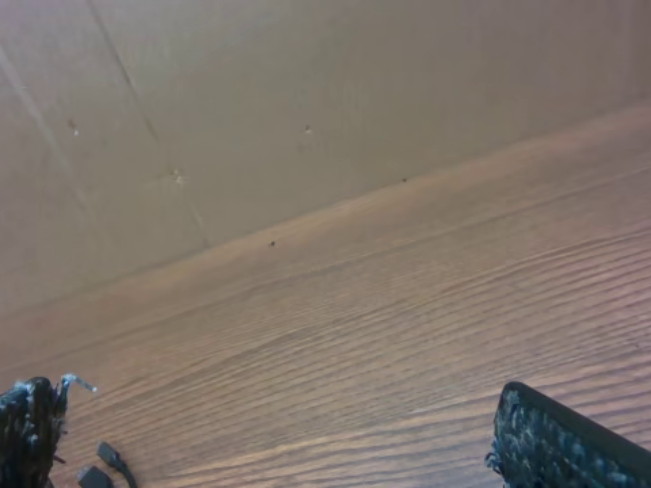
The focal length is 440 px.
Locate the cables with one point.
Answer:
(107, 458)

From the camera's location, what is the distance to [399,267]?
1.451ft

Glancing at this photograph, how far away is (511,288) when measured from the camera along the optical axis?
0.37 m

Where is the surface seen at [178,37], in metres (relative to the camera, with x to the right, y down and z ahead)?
(-0.179, -0.252, 0.517)

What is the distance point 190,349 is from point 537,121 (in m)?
0.52

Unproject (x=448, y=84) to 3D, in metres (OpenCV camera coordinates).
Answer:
(0.153, -0.201, 0.567)

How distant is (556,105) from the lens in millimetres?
589

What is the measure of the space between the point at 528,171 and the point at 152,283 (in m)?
0.50

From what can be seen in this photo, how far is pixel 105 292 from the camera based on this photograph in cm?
62.6

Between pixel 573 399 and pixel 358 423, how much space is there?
13.0cm

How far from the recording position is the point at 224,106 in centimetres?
55.7

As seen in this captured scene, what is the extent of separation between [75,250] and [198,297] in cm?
25.3

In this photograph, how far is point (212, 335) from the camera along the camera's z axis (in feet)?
1.46

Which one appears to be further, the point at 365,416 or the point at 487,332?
the point at 487,332

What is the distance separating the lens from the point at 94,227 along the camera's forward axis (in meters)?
0.61

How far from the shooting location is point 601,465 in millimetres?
68

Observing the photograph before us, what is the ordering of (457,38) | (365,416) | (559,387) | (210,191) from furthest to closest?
1. (210,191)
2. (457,38)
3. (365,416)
4. (559,387)

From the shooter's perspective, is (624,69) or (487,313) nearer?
(487,313)
